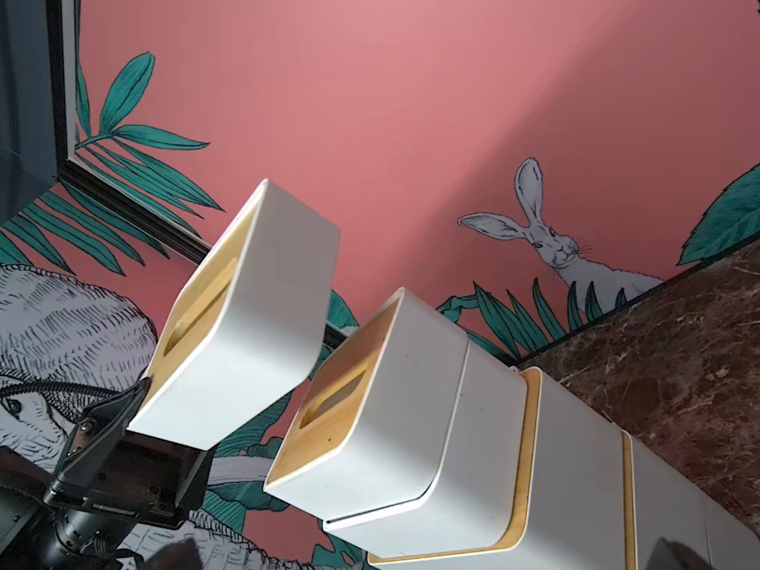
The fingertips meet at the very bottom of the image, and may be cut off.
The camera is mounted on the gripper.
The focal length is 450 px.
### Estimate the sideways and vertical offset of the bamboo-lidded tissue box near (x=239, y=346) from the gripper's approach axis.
left 9.2 centimeters; down 3.1 centimeters

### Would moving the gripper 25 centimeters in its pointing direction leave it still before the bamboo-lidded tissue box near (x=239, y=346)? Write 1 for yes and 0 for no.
0

